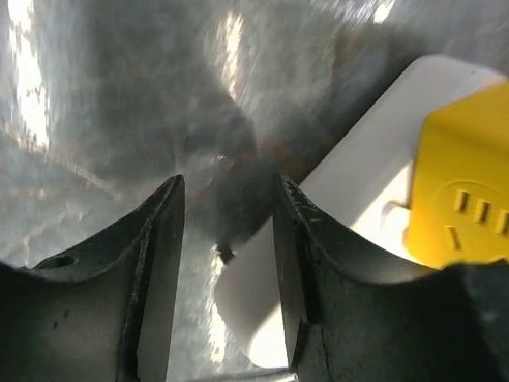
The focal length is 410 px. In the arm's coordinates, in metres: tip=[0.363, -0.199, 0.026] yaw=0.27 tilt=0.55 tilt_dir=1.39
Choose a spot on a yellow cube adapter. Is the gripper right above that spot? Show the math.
Yellow cube adapter: at (485, 180)
Spot straight below the gripper: (218, 168)
Gap right in the image ~ 0.063 m
Gap up in the image ~ 0.018 m (measured in the arm's xy plane; from this camera angle, the point appears below the landing spot)
Image right, in the arm's axes = (cos(yaw), sin(yaw)) = (cos(0.27), sin(0.27)) = (0.964, 0.267)
Image up, in the arm's axes = (-sin(yaw), cos(yaw)) = (-0.267, 0.964)
Move = gap right * image right + gap up * image up = 0.063 * (0.964, 0.267) + 0.018 * (-0.267, 0.964) = (0.056, 0.034) m
Target = tip + move = (0.363, -0.199) + (0.056, 0.034) = (0.419, -0.165) m
Length of the move = sqrt(0.056**2 + 0.034**2) = 0.066 m
Lined up (within 0.02 m)? 0.066 >= 0.02, so no
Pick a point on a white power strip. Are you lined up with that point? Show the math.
White power strip: at (361, 182)
Spot straight below the gripper: (218, 168)
Gap right in the image ~ 0.043 m
Gap up in the image ~ 0.005 m (measured in the arm's xy plane; from this camera angle, the point appears below the landing spot)
Image right, in the arm's axes = (cos(yaw), sin(yaw)) = (cos(0.27), sin(0.27)) = (0.964, 0.267)
Image up, in the arm's axes = (-sin(yaw), cos(yaw)) = (-0.267, 0.964)
Move = gap right * image right + gap up * image up = 0.043 * (0.964, 0.267) + 0.005 * (-0.267, 0.964) = (0.040, 0.016) m
Target = tip + move = (0.363, -0.199) + (0.040, 0.016) = (0.403, -0.183) m
Length of the move = sqrt(0.040**2 + 0.016**2) = 0.043 m
Lined up (within 0.02 m)? 0.043 >= 0.02, so no
